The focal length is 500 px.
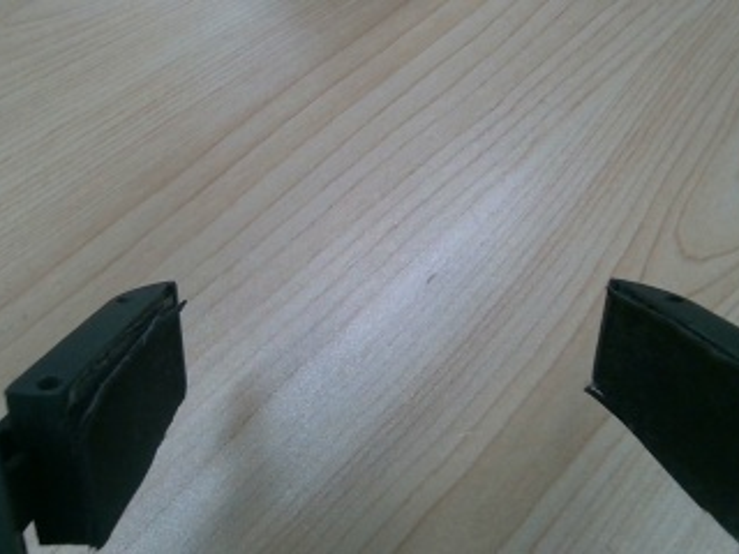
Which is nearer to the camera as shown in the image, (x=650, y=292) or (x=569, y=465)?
(x=650, y=292)

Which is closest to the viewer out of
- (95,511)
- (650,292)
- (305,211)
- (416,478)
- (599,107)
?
(95,511)

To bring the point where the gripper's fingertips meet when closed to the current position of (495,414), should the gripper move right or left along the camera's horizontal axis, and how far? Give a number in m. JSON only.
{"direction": "right", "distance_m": 0.031}

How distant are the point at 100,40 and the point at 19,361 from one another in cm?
12.2

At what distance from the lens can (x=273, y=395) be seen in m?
0.134

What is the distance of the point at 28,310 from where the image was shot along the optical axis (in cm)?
13.9

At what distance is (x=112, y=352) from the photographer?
2.73 inches

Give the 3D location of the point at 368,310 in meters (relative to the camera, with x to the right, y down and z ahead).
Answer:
(-0.001, 0.010, 0.145)

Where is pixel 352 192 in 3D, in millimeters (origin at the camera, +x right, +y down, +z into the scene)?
(-6, -27, 160)

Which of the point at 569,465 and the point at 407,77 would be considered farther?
the point at 407,77

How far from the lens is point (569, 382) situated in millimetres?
140

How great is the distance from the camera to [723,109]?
0.181 m

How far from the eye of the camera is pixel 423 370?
0.139 meters

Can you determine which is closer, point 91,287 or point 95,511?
point 95,511

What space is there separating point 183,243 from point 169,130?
44mm

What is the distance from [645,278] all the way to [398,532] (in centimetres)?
10.2

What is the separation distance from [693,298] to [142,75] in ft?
0.639

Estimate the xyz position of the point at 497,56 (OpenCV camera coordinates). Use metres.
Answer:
(0.046, -0.081, 0.186)

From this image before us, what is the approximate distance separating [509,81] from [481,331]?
0.309ft

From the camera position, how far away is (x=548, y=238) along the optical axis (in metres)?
0.157

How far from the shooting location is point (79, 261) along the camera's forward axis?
14.6 centimetres

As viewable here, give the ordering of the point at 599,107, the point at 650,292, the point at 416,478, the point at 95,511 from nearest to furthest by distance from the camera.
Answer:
1. the point at 95,511
2. the point at 650,292
3. the point at 416,478
4. the point at 599,107

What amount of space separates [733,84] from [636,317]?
0.150m

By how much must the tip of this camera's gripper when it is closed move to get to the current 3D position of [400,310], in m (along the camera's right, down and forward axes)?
(0.007, 0.002, 0.032)

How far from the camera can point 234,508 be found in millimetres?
123

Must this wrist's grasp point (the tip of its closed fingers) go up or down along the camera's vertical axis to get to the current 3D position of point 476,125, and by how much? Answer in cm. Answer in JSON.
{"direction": "up", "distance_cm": 5.9}

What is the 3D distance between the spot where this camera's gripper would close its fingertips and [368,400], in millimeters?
33
